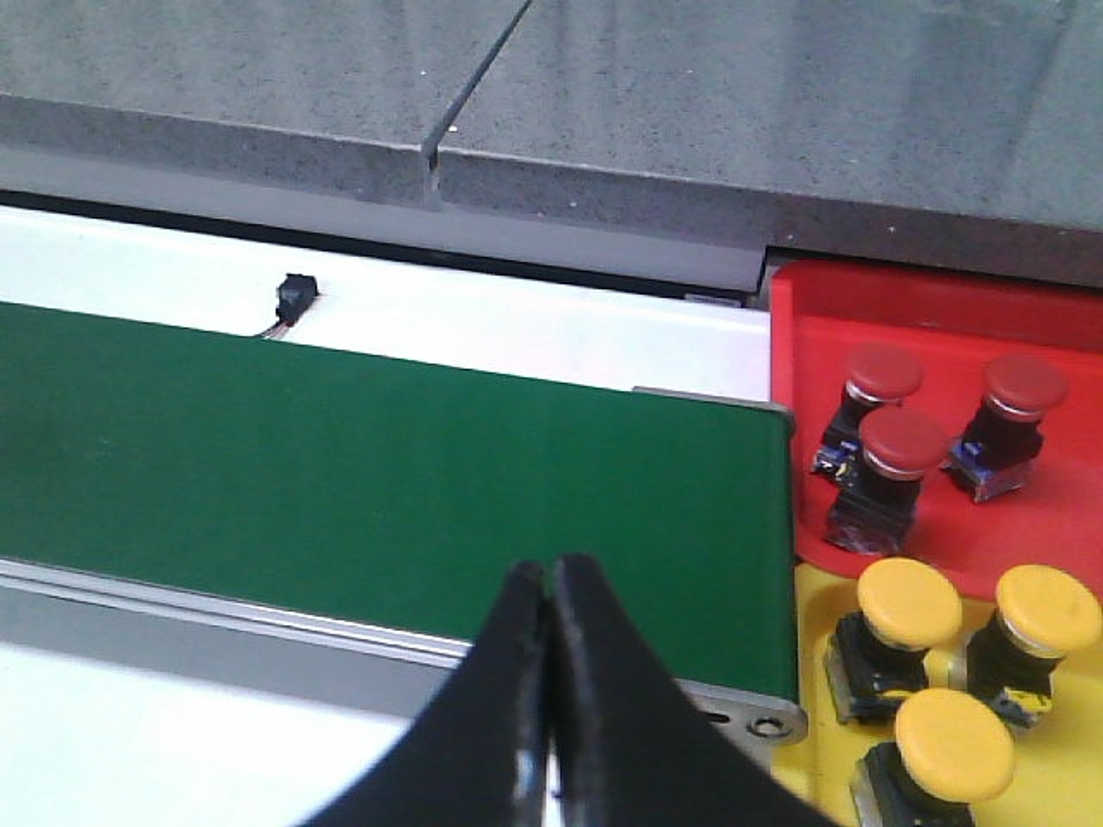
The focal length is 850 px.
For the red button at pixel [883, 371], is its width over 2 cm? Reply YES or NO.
YES
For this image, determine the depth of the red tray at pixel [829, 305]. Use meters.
0.57 m
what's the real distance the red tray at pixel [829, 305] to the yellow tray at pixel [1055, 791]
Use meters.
0.31 m
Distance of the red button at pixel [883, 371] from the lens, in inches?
16 in
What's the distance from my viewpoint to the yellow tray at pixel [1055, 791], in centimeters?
34 cm
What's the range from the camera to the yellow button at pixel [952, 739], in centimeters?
28 cm
